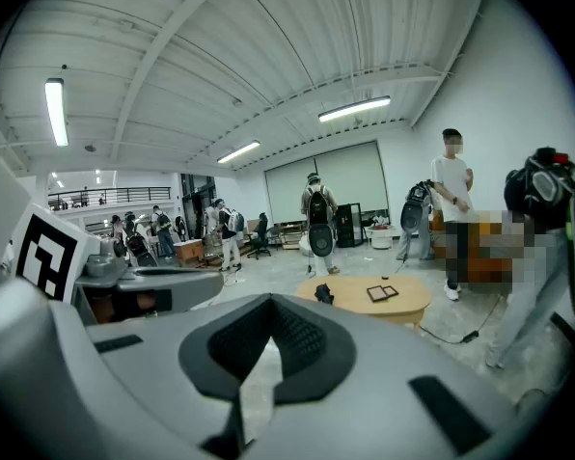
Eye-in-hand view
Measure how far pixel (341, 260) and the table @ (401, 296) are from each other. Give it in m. 1.94 m
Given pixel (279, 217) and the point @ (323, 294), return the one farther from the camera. pixel (279, 217)
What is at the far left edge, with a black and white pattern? It is a square black and white marker, like a fiducial tag.
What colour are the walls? The walls are white.
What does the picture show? Several people, many wearing backpack-like gear, stand around a large white room with tables, seen from behind a grey gripper.
